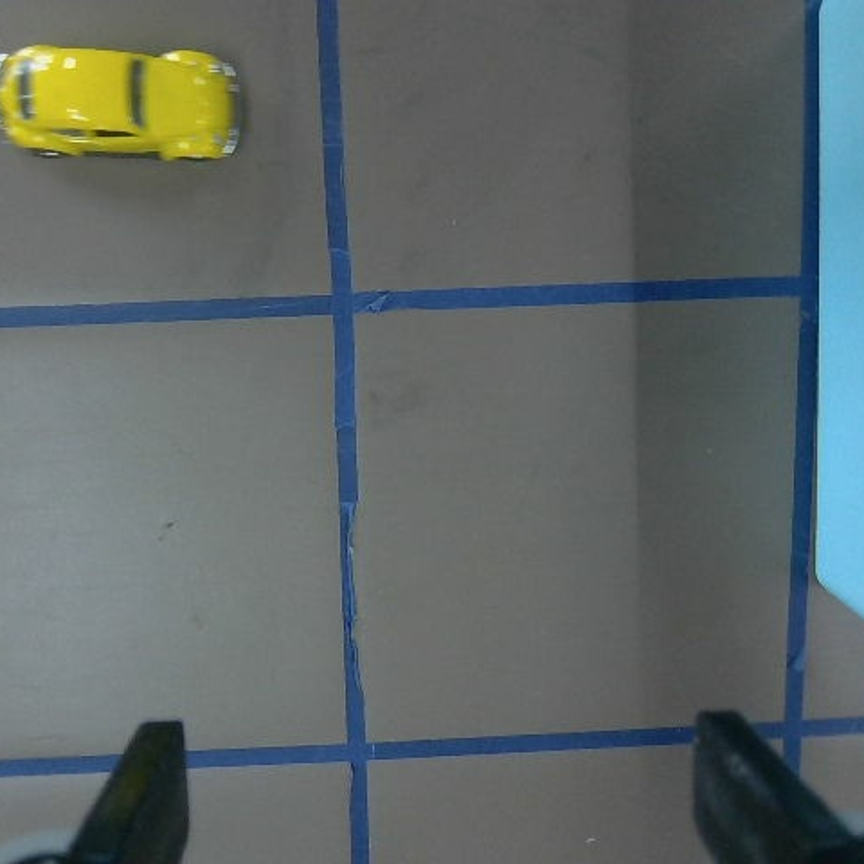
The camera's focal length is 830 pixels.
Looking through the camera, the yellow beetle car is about 374 millimetres away.
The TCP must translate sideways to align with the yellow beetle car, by 152 millimetres left.
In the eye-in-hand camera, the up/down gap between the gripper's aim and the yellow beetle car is 188 millimetres up.
